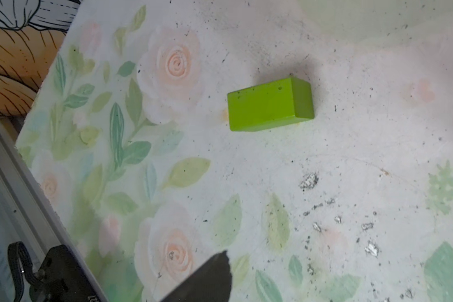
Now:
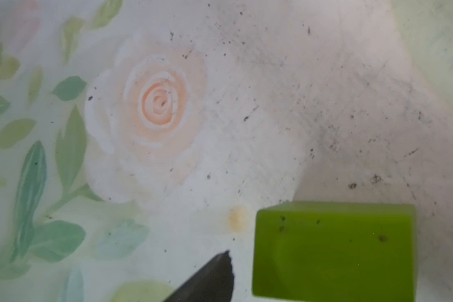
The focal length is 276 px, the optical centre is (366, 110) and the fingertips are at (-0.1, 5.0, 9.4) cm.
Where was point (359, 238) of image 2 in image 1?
[271, 91]
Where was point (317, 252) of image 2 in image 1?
[254, 102]
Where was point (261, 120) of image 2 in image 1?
[231, 59]
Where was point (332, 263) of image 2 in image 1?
[261, 105]
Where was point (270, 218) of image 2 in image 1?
[233, 94]
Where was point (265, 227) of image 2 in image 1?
[231, 98]
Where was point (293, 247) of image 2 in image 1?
[244, 103]
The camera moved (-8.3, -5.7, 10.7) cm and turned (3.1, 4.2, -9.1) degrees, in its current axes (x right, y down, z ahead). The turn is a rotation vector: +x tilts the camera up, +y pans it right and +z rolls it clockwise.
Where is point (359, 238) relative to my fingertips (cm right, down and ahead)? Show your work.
Same point in image 1: (271, 91)
Lens distortion: small
Corrected for the turn = (271, 91) rotated by (-3.1, -4.2, 9.1) degrees = (251, 89)
Shift in y = 89 - 238 = -149 px
Pixels from centre = 89 - 110 = -21 px
Depth = (focal length * move down - pixels from centre * move ahead) / shift = (276 * (-5.7) - (-21) * 10.7) / (-149) = (-1573.2 - (-224.7)) / (-149) = -1348.5 / (-149) = 9.1 cm
Right of the camera: about -0.2 cm
Down from the camera: about 3.9 cm
From the fingertips = (right, down, depth) - fingertips = (-0.2, 3.9, 9.1) - (-0.1, 5.0, 9.4) = (-0.1, -1.1, -0.3) cm
Between the fingers? maybe
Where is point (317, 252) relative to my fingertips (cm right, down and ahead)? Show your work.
Same point in image 1: (254, 102)
Lens distortion: small
Corrected for the turn = (254, 102) rotated by (-3.1, -4.2, 9.1) degrees = (232, 97)
Shift in y = 97 - 252 = -155 px
Pixels from centre = 97 - 110 = -13 px
Depth = (focal length * move down - pixels from centre * move ahead) / shift = (276 * (-5.7) - (-13) * 10.7) / (-155) = (-1573.2 - (-139.1)) / (-155) = -1434.1 / (-155) = 9.3 cm
Right of the camera: about -1.6 cm
Down from the camera: about 4.4 cm
From the fingertips = (right, down, depth) - fingertips = (-1.6, 4.4, 9.3) - (-0.1, 5.0, 9.4) = (-1.5, -0.6, -0.1) cm
Between the fingers? yes
